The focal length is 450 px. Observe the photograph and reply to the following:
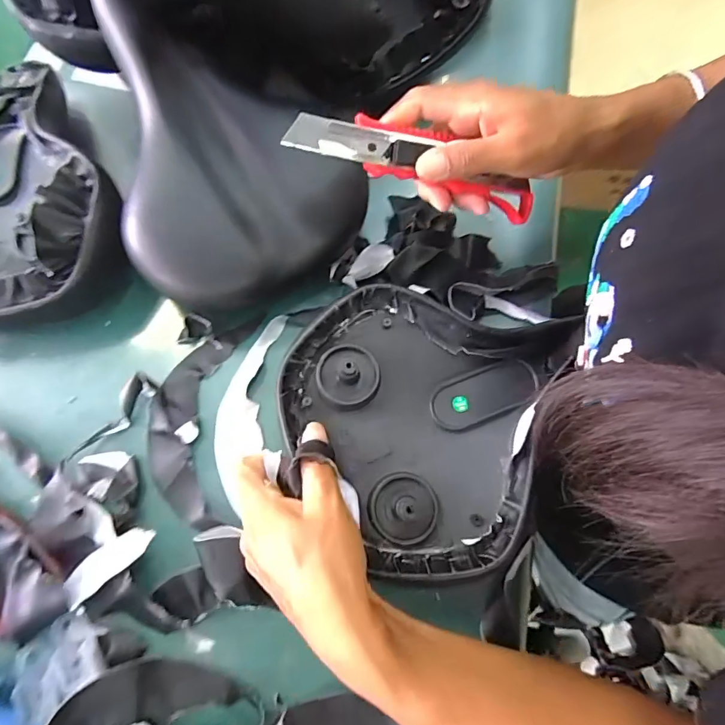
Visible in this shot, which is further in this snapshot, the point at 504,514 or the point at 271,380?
the point at 271,380

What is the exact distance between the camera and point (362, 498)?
11.26 inches

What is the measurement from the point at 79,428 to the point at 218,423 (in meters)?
0.105

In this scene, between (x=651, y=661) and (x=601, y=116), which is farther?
(x=651, y=661)

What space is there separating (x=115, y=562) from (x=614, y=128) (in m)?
0.414

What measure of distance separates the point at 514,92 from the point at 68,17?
0.335 metres

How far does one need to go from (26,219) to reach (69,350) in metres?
0.101

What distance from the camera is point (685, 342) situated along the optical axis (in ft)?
0.651

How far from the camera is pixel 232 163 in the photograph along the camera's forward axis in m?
0.316

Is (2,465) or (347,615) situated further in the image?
(2,465)

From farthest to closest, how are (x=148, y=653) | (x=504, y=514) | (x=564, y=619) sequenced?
(x=564, y=619), (x=148, y=653), (x=504, y=514)

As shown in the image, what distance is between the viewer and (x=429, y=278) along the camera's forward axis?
381 millimetres

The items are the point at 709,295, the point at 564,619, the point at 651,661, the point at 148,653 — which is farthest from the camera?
the point at 651,661

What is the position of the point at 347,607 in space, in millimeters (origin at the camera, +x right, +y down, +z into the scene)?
(-7, 120, 222)

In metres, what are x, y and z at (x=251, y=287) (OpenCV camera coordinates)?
(-0.082, -0.055, 0.334)

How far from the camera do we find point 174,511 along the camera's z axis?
321 millimetres

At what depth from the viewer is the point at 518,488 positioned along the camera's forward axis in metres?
0.268

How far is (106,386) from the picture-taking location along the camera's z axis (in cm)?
35.1

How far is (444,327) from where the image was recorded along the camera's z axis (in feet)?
0.987

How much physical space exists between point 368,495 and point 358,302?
0.403 feet

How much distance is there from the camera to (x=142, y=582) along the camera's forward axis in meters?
0.300

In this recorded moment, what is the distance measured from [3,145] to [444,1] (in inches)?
14.80

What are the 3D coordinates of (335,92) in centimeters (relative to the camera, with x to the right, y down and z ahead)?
(-2.4, -23.3, 39.2)
